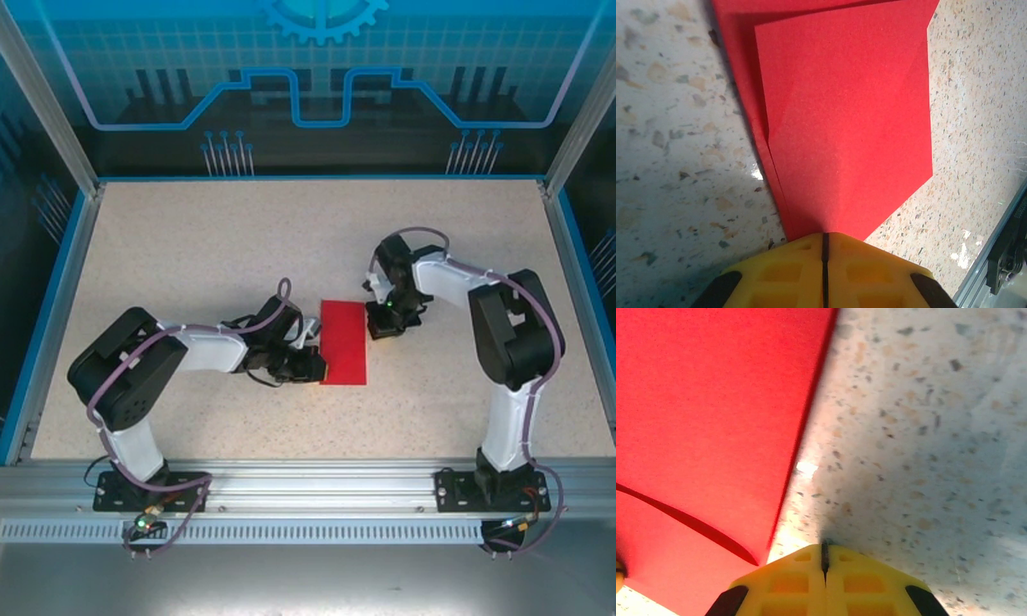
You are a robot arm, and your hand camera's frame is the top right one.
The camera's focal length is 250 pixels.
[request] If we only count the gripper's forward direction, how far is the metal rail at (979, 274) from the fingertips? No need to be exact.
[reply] ~12 cm
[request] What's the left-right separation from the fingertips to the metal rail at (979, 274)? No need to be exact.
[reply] Right by 17 cm
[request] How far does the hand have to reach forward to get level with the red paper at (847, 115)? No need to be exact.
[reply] ~2 cm
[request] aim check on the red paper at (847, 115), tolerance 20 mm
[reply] No
